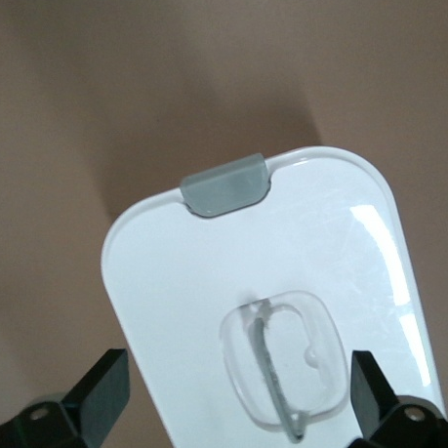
[request] side-to-side offset of the lid at 255,272 from fingertips
[reply] right: 0.004 metres
[request] In this wrist-cam shot, is the grey clip at 231,186 right of the fingers?
1: Yes 2: No
[reply] 2
[request] Quick one: in the hand's frame, is the lid at 255,272 up or down from the tool line, and how far?
[reply] up: 0.016 metres
[request] Point the gripper at the grey clip at 231,186: going by the camera picture, up or down?
1: up 2: down
[reply] 1
